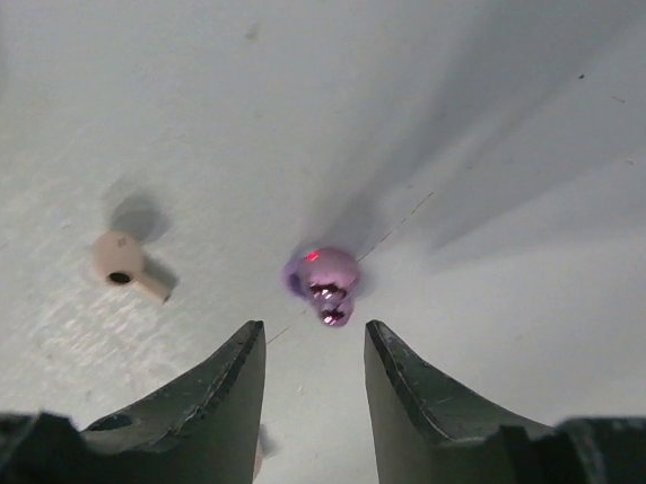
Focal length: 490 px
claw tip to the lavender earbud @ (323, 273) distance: 1.8 cm
